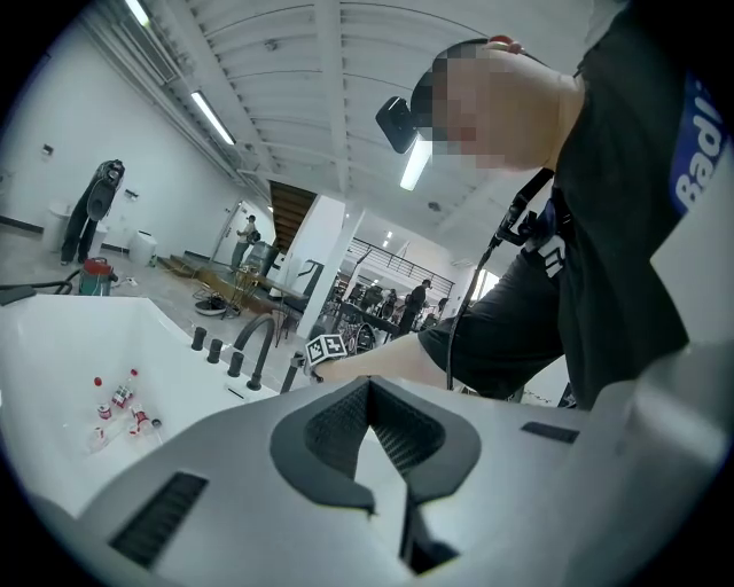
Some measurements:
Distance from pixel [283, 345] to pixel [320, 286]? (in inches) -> About 48.0 inches
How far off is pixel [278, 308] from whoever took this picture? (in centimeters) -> About 296.1 centimeters
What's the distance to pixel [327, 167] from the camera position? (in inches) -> About 107.3 inches
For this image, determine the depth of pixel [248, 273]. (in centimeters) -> About 203.2 centimeters
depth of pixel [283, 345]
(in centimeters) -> About 227.6 centimeters
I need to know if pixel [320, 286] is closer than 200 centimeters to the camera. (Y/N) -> N
